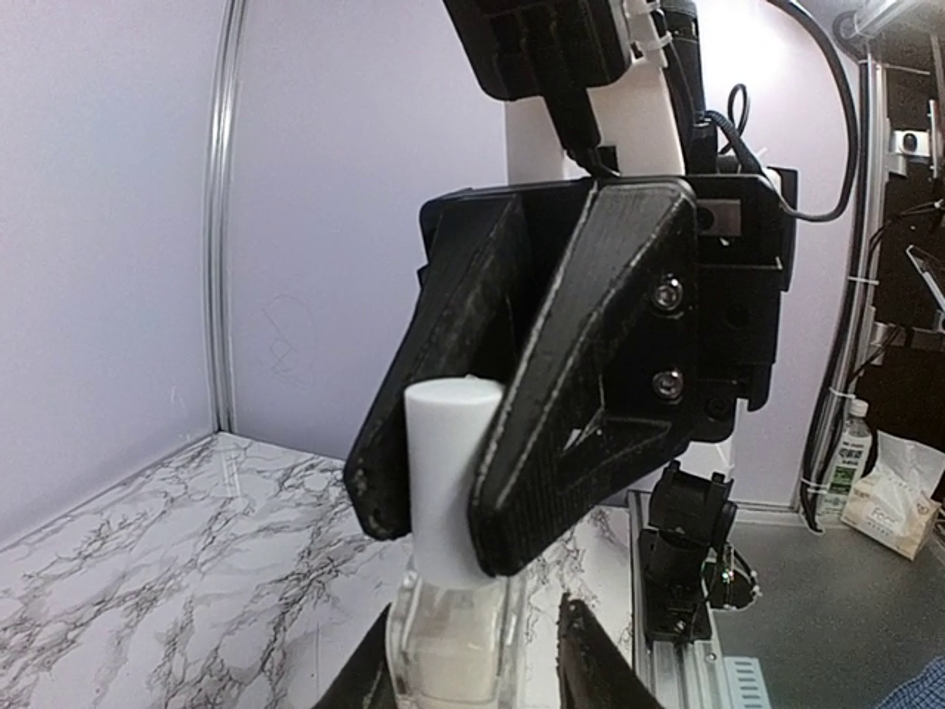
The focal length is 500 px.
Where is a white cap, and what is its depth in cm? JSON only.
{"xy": [451, 412], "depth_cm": 7.1}
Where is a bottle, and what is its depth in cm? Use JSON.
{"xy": [848, 464], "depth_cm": 60.1}
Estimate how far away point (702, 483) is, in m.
0.441
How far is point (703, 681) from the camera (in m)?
0.358
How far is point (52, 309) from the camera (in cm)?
48.6
